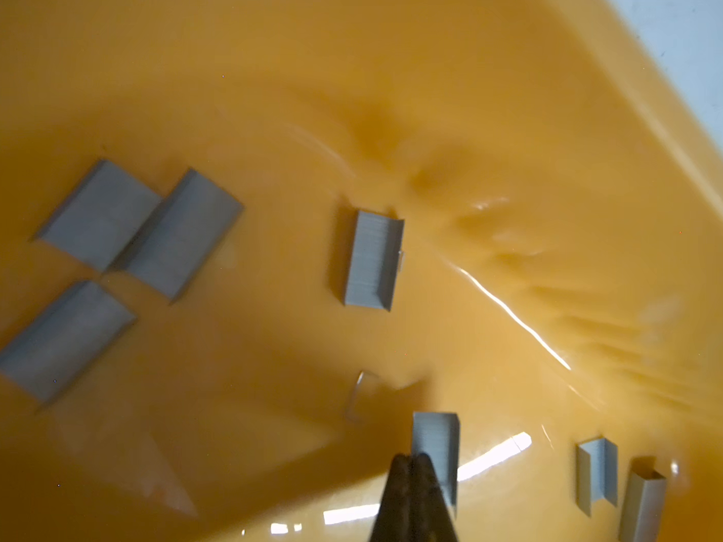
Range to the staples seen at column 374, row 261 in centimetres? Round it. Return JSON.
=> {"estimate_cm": 9}
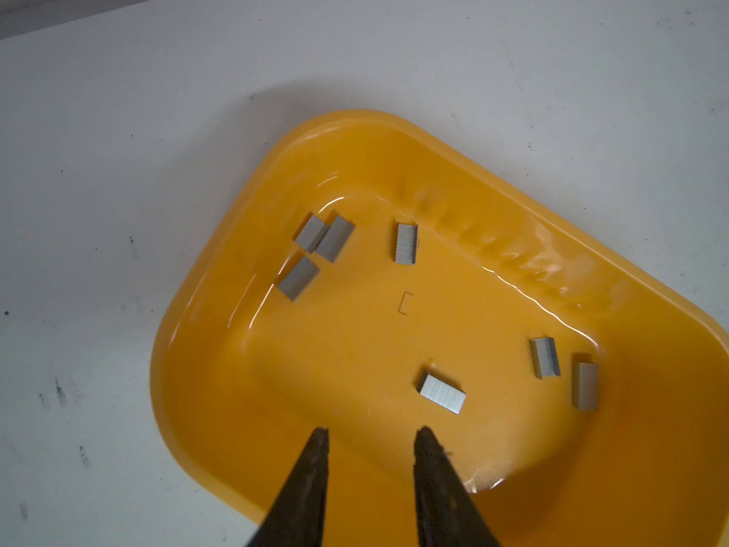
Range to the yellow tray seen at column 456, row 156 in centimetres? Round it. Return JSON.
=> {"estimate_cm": 14}
